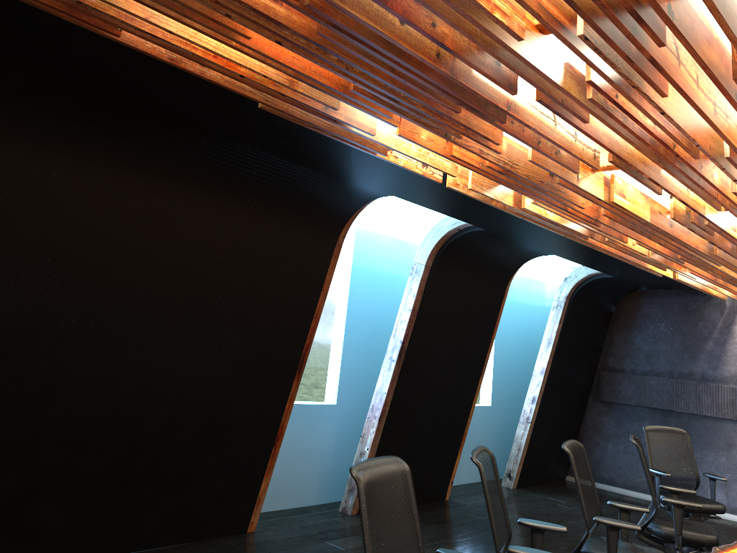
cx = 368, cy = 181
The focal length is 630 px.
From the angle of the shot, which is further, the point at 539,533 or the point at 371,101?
the point at 539,533

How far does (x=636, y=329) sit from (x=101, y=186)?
858 cm

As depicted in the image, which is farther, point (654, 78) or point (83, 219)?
point (83, 219)

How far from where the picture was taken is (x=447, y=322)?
7.22m

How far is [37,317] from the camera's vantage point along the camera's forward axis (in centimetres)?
415

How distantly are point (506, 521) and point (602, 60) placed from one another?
287 centimetres

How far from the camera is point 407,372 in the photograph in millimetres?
6875

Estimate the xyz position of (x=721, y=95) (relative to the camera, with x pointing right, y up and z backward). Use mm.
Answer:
(1696, 415, -3033)

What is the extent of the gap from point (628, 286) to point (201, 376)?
705 cm

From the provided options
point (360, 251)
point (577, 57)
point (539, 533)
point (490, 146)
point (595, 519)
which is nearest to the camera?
point (577, 57)

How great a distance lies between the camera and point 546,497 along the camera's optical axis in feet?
28.2

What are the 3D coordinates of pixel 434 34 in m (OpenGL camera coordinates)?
(0.25, 0.57, -2.42)

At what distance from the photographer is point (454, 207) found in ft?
18.7

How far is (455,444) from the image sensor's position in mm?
7748

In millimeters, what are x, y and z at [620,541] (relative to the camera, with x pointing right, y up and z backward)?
(1828, -2611, -4588)

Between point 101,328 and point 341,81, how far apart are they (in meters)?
2.73

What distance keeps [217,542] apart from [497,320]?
4130 mm

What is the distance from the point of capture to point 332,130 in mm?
3627

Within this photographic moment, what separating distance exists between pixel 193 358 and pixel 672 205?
12.7 feet

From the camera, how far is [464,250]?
7053 mm

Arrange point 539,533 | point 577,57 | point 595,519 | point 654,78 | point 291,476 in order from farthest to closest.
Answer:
1. point 291,476
2. point 595,519
3. point 539,533
4. point 577,57
5. point 654,78

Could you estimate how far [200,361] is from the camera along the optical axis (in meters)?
5.05

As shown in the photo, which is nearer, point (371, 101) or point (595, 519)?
point (371, 101)
